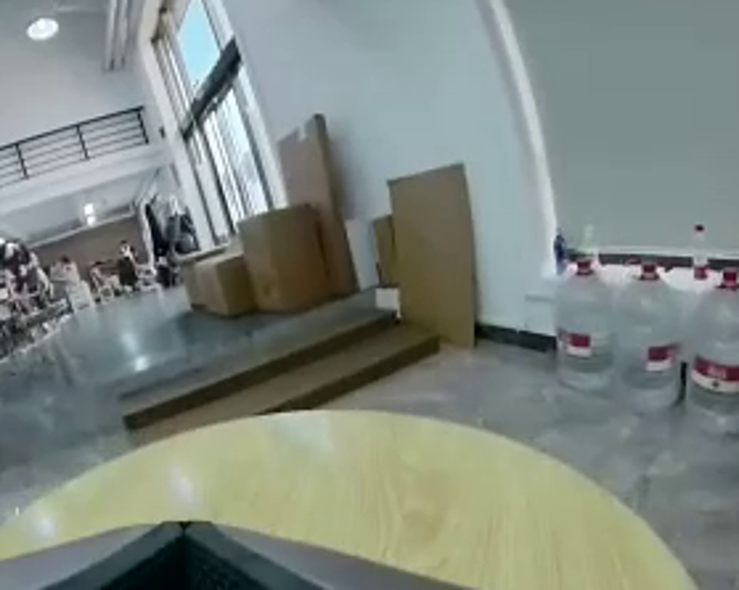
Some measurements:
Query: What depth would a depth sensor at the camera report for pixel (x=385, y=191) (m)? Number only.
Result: 2.74
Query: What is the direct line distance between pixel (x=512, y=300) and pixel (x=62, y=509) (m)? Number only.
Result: 2.23
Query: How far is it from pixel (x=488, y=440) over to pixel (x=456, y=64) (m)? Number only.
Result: 2.13
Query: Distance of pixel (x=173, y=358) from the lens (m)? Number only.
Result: 2.26
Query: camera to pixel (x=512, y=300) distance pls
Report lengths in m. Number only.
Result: 2.25
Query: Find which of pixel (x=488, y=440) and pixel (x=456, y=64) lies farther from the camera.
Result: pixel (x=456, y=64)
